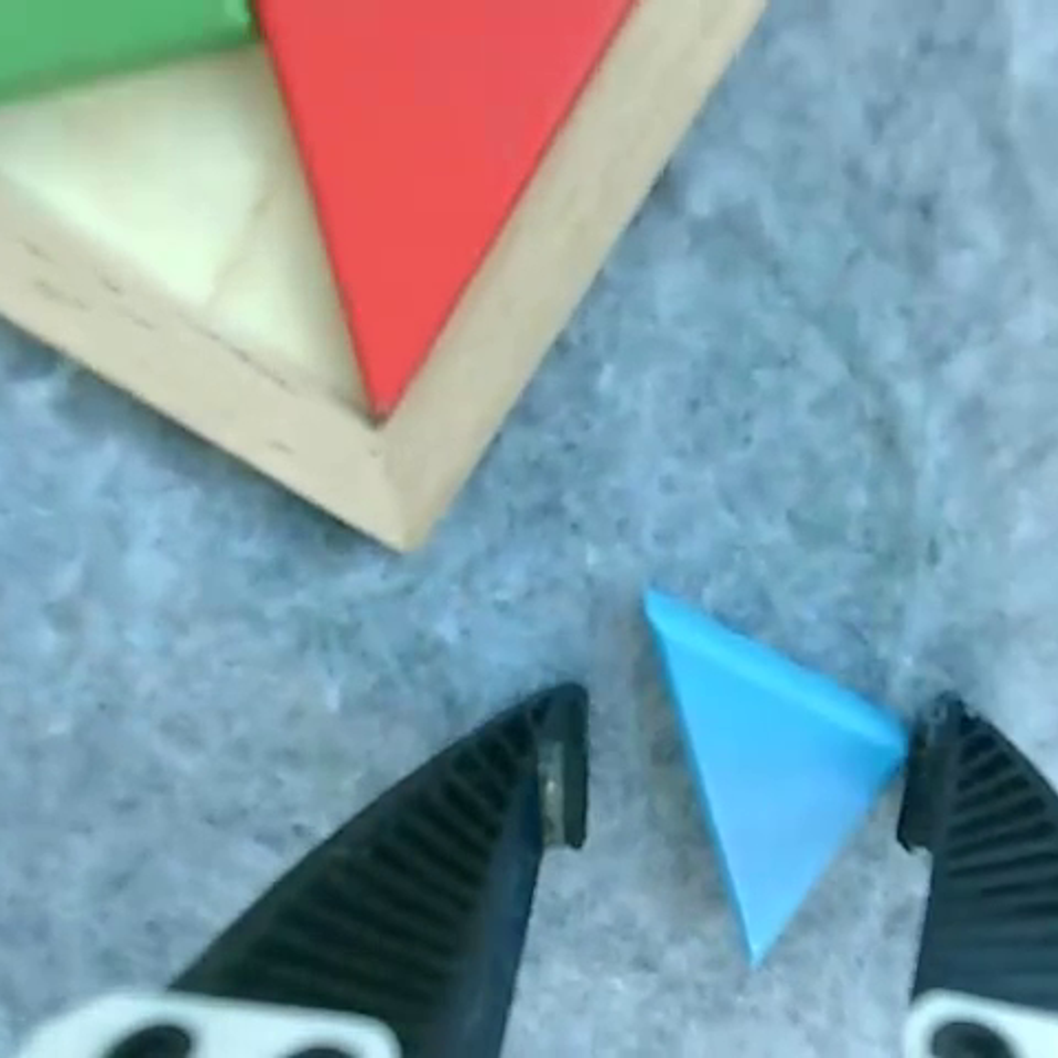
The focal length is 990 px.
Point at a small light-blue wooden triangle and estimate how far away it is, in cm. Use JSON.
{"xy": [794, 754], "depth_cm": 10.9}
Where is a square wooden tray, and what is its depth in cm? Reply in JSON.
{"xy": [128, 214], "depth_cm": 9.6}
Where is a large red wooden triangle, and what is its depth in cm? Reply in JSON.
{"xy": [428, 104], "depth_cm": 8.7}
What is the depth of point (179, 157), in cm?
9.5
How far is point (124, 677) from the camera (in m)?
0.113
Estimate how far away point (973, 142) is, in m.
0.098
